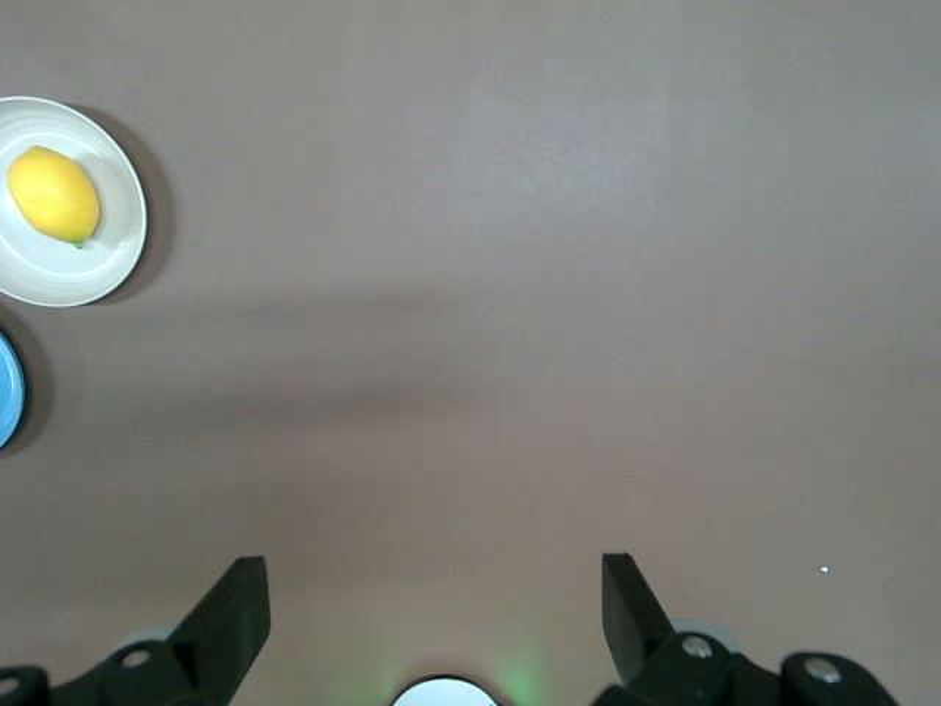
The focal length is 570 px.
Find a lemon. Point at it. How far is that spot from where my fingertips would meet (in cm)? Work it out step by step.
Where the fingertips would meet: pixel (436, 562), depth: about 16.4 cm
Lemon: pixel (53, 194), depth: about 50.7 cm
Ahead = object depth - fingertip depth = 50.7 - 16.4 = 34.3 cm
Right of the fingertips: about -36.8 cm
Down from the fingertips: about -20.4 cm
Straight-line distance = sqrt(ahead^2 + right^2 + down^2) = sqrt(34.3^2 + (-36.8)^2 + (-20.4)^2) = 54.3 cm
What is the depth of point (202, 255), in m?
0.582
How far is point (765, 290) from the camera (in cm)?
59.7
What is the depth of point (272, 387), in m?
0.610
